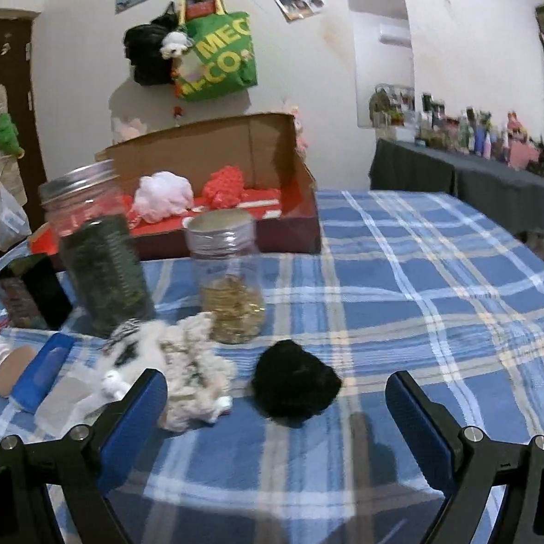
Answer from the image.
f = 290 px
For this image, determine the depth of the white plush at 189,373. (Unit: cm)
Around 15.1 centimeters.
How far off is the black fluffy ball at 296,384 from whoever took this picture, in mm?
Around 125 millimeters.
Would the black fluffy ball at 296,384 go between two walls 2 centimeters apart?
No.
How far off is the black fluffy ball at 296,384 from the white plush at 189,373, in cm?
Around 6.4 centimeters.
